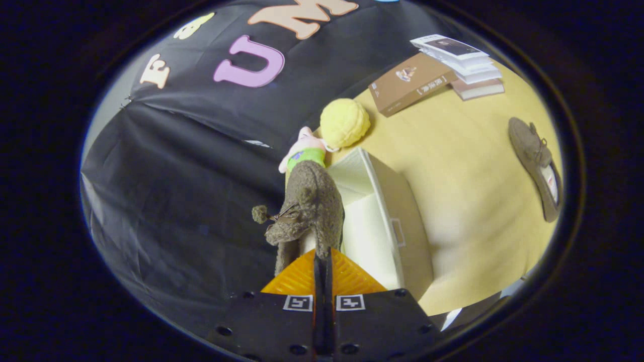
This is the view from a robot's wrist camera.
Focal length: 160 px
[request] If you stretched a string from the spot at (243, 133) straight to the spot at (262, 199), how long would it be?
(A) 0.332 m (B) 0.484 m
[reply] B
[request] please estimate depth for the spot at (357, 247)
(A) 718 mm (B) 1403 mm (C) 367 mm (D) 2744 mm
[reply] C
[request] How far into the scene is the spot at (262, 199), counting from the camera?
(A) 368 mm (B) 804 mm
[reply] B
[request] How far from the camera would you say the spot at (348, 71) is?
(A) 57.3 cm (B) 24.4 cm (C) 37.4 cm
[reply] A
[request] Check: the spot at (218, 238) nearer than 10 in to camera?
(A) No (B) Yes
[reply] A
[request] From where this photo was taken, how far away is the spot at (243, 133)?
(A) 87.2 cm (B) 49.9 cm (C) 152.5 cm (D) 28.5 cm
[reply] A
